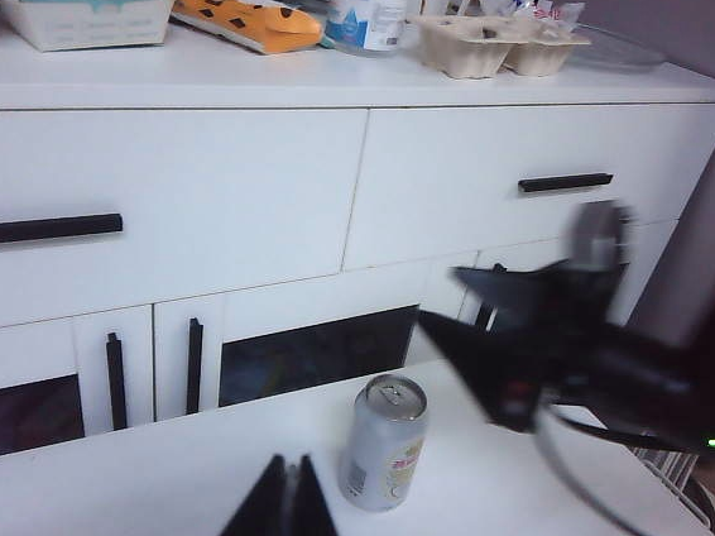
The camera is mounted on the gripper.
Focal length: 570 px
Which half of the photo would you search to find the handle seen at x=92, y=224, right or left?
left
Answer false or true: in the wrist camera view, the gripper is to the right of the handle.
true
